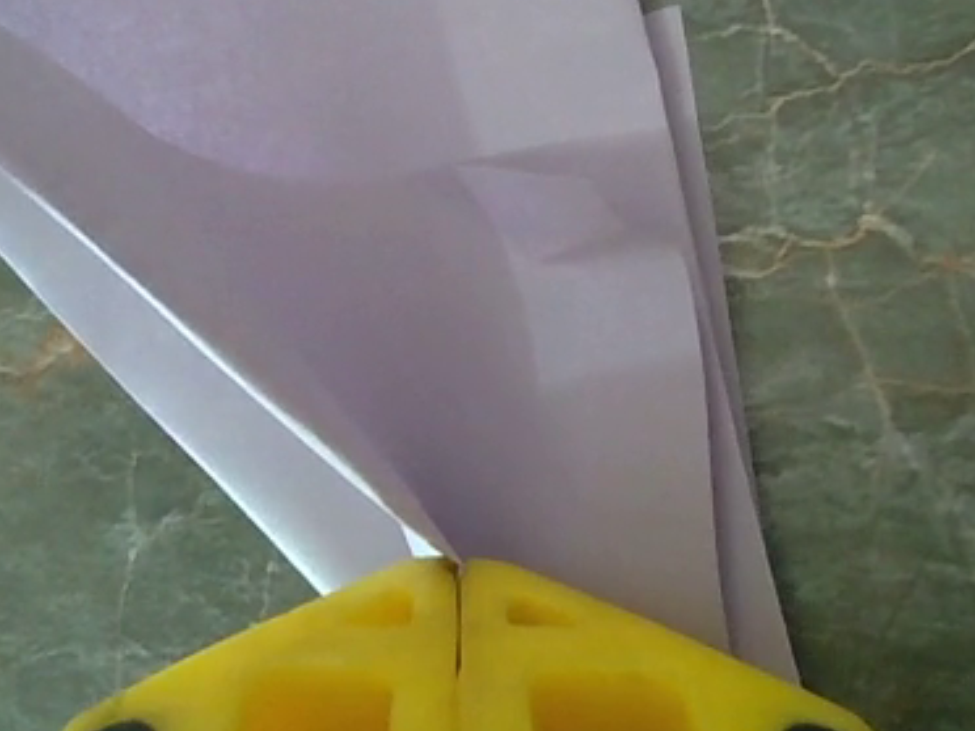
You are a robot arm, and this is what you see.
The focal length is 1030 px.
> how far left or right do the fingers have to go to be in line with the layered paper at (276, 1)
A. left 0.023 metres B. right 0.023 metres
A. left 0.023 metres
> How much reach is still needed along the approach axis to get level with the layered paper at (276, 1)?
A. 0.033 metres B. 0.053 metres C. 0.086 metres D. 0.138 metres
B. 0.053 metres
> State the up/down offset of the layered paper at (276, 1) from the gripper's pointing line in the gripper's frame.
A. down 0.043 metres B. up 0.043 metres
B. up 0.043 metres
